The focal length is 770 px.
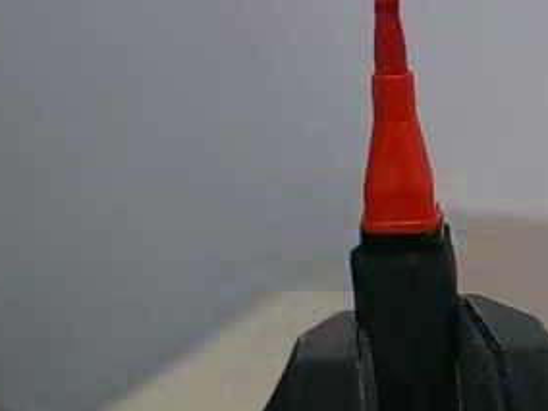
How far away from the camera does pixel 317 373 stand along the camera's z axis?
0.080m

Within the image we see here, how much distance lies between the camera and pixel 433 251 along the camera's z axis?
0.305 ft

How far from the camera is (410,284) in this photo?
0.304ft

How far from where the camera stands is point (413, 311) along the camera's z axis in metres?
0.092

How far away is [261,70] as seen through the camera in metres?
0.796

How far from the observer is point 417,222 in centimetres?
9.4
